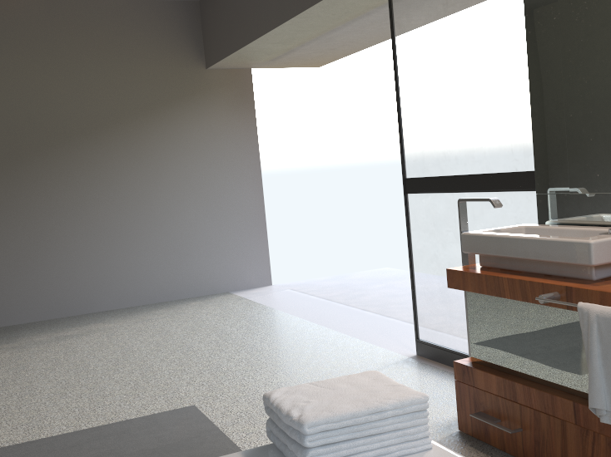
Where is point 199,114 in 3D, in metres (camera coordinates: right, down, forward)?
(-1.08, -1.17, 7.62)

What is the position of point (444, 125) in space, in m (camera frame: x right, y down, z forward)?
(1.22, -0.91, 6.44)

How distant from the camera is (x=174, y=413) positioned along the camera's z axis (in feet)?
12.5

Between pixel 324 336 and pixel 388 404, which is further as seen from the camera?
pixel 324 336

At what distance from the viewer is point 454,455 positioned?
1623mm

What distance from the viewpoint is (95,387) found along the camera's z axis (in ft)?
14.7

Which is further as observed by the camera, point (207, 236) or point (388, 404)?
point (207, 236)

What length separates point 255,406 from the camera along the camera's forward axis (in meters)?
3.78

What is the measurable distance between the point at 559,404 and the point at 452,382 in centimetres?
133

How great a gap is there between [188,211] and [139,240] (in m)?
0.57

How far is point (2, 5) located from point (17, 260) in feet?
7.64

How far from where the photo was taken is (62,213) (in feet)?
23.4

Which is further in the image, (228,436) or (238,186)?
(238,186)

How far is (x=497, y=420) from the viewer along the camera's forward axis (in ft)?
9.39

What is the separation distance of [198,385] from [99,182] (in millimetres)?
3544

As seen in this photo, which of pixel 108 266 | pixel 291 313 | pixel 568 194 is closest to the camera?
pixel 568 194

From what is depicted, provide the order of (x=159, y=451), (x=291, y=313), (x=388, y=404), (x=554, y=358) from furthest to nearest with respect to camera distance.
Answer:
(x=291, y=313) > (x=159, y=451) > (x=554, y=358) > (x=388, y=404)

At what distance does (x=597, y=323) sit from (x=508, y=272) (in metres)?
0.66

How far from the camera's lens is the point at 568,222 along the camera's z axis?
9.96 feet

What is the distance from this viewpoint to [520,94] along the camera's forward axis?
5677 millimetres

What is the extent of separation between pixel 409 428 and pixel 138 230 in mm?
6074

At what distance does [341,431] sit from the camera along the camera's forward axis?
160cm

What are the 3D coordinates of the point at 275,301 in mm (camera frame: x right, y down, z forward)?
(-274, 682, 6934)
